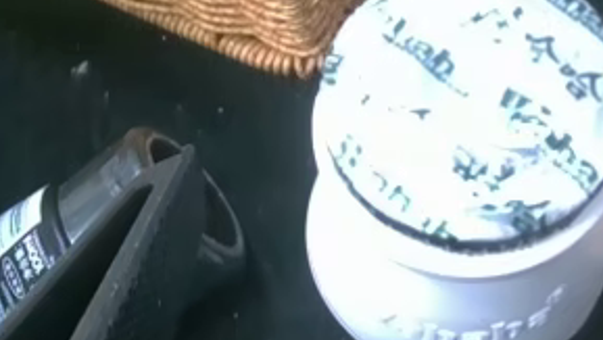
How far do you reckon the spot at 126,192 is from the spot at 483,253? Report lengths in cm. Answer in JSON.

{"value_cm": 6.0}

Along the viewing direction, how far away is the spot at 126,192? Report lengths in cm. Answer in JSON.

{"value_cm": 11.4}

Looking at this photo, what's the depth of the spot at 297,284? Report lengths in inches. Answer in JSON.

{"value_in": 8.1}

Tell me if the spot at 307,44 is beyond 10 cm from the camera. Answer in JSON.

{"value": true}

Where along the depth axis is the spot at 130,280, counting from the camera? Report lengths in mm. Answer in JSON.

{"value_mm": 97}

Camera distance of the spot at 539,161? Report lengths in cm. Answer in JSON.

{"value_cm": 8.3}

